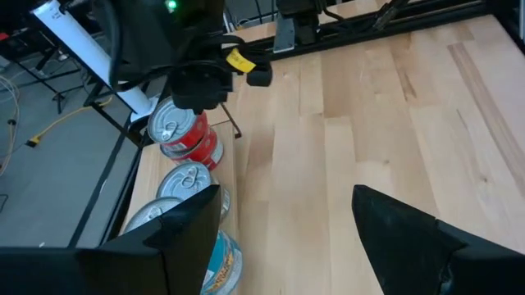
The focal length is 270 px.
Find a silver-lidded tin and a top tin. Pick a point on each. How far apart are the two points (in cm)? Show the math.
Silver-lidded tin: pixel (162, 204), depth ≈ 27.8 cm
Top tin: pixel (172, 120), depth ≈ 39.5 cm
Gap in the image plane ≈ 10.6 cm
Depth gap = 39.5 - 27.8 = 11.7 cm
Total distance = sqrt(gap in the image plane^2 + depth gap^2) = sqrt(10.6^2 + 11.7^2) = 15.8 cm
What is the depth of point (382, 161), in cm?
40.6
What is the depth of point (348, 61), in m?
0.56
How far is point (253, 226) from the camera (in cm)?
41.1
